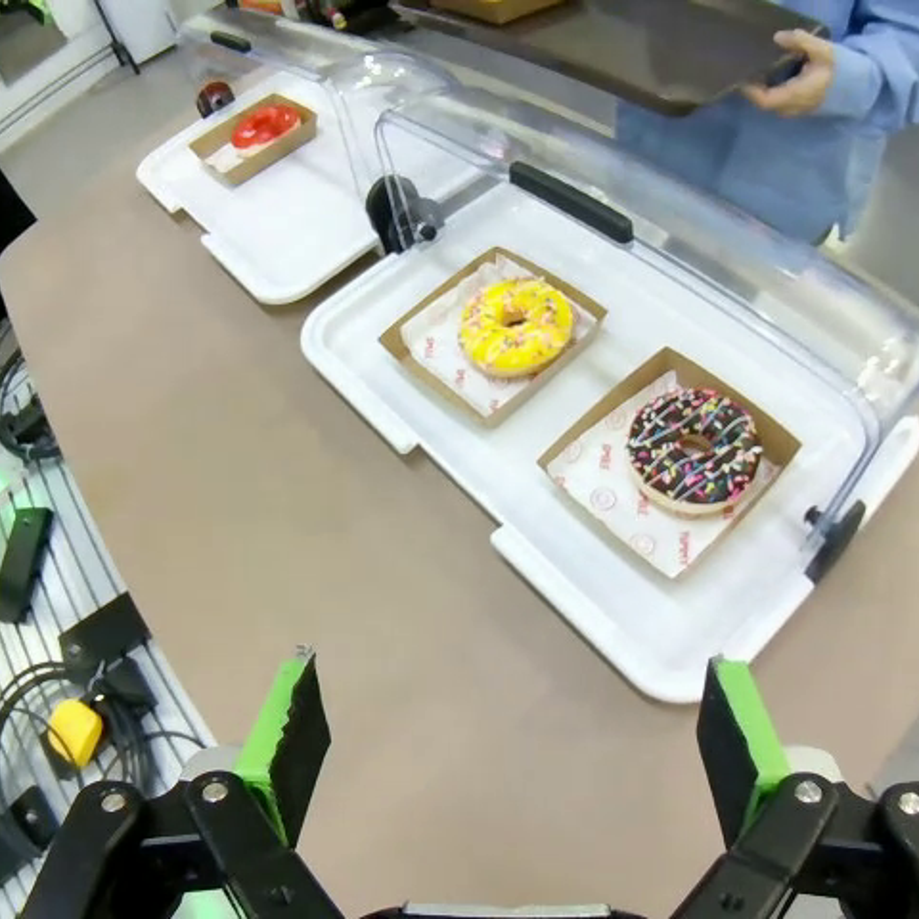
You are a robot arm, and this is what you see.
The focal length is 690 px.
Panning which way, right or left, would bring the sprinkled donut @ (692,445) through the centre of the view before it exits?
right
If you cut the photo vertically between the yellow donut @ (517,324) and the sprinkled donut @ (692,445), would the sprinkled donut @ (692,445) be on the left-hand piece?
no
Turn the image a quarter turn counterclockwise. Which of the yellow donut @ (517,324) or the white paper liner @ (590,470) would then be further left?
the yellow donut
